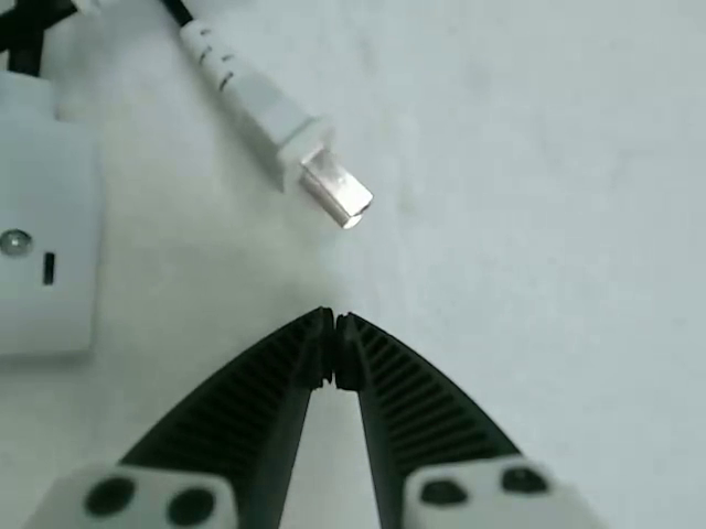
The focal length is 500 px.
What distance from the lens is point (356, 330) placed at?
11.6cm

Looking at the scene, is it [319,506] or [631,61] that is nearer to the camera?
[631,61]

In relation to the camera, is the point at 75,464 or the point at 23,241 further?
the point at 75,464

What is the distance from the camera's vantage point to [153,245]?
117 mm

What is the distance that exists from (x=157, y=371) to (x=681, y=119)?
14.2cm

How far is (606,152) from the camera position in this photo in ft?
0.394

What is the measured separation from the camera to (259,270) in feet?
0.395

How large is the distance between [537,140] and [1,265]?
11.6 centimetres

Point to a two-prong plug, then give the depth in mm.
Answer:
[259, 105], 96 mm

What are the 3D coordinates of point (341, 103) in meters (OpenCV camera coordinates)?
(-0.005, -0.037, 0.113)

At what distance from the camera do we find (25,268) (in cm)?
9.5

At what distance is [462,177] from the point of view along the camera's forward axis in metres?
0.119

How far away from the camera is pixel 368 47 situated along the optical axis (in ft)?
0.364

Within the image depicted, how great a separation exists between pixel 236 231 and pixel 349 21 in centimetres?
5.4

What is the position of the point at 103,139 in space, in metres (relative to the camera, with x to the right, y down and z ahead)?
(-0.058, -0.028, 0.111)

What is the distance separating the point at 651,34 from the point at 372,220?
77 millimetres

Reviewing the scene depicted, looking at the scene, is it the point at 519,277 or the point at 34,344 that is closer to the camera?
the point at 34,344

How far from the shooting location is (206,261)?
119 millimetres
